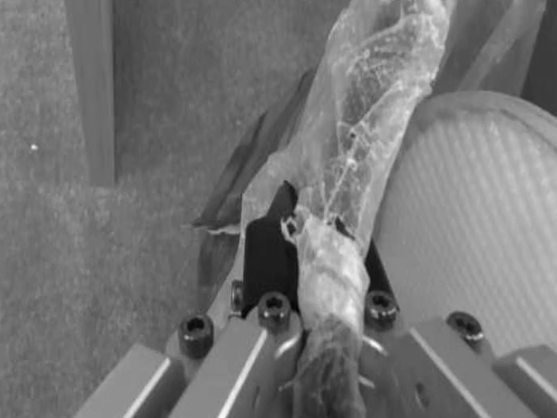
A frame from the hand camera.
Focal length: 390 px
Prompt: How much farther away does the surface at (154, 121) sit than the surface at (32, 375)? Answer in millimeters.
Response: About 120 mm

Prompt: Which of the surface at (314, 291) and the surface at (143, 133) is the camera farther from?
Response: The surface at (143, 133)

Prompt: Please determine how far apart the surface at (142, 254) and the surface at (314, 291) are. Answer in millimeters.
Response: About 318 mm

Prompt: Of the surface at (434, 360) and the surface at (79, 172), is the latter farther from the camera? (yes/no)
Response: Yes

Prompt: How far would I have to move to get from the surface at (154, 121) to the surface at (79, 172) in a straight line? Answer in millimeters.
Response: About 91 mm

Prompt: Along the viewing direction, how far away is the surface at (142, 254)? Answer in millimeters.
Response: About 384 mm

